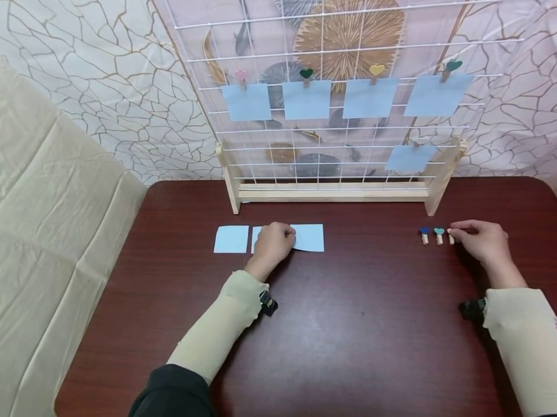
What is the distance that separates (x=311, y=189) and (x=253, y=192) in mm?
145

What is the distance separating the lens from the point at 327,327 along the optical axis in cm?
52.8

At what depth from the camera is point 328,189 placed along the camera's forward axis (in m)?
0.677

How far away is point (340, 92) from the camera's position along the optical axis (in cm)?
46.7

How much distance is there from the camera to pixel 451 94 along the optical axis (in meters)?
0.430

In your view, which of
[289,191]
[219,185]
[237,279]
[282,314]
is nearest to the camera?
[237,279]

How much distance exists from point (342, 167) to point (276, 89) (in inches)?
11.55

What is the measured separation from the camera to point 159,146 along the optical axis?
0.635m

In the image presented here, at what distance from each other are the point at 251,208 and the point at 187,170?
207 mm

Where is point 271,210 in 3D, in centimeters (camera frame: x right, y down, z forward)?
(-1.9, 0.4, 69.7)

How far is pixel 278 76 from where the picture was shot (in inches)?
17.62

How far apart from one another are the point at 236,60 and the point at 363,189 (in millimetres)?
407

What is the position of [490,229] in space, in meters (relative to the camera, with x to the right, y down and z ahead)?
(0.392, 0.044, 0.527)

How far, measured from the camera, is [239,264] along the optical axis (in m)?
0.624

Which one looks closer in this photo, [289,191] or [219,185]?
[289,191]

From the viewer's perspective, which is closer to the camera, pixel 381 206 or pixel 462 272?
pixel 462 272

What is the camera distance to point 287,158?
64.8 centimetres

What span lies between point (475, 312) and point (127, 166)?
0.822m

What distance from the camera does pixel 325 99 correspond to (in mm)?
461

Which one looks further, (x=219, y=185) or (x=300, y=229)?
(x=219, y=185)

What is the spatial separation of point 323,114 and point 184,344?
0.472m

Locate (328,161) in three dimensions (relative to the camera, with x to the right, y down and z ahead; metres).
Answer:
(0.117, -0.120, 0.653)

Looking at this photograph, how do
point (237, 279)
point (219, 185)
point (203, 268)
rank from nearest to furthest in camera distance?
point (237, 279), point (203, 268), point (219, 185)
